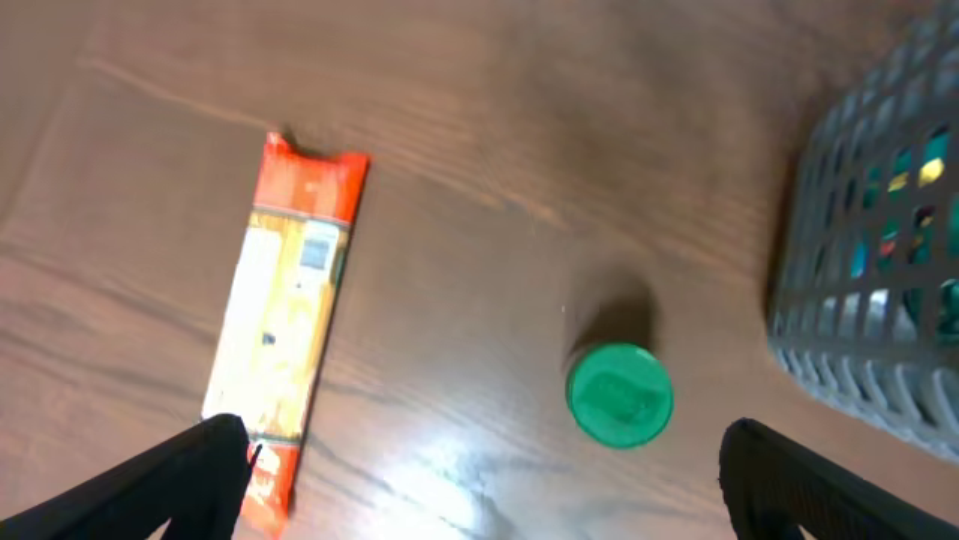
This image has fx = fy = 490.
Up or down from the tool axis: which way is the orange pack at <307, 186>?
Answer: down
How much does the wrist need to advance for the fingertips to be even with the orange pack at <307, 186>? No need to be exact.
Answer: approx. 0.33 m
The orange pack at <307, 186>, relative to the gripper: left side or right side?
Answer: left
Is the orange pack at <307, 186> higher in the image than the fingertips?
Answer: yes
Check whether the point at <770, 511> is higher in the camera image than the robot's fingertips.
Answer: no
